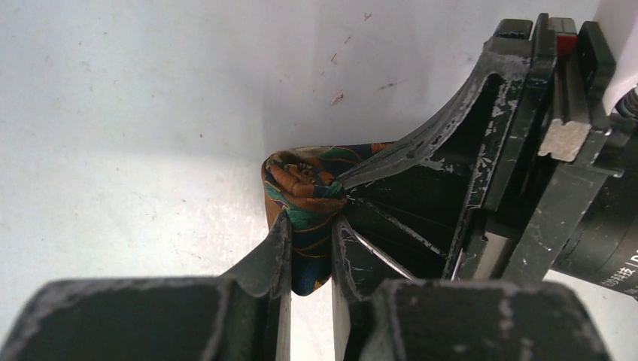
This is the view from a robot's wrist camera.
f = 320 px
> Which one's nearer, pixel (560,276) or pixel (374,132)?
Pixel (374,132).
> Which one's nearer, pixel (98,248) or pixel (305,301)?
Pixel (98,248).
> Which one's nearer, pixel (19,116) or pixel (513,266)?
Pixel (513,266).
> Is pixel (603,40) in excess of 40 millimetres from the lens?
Yes.
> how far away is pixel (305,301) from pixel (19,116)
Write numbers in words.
One hundred eighty-three millimetres.
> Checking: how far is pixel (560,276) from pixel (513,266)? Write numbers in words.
Two hundred thirty-five millimetres.
